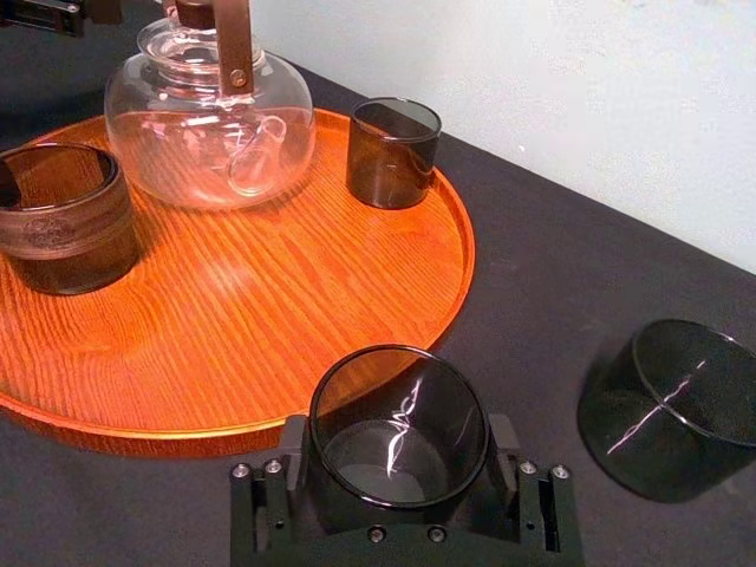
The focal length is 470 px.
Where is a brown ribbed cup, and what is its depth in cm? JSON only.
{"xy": [59, 220], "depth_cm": 22.4}
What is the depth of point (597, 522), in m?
0.204
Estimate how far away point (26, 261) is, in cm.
23.5
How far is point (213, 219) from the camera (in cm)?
32.2
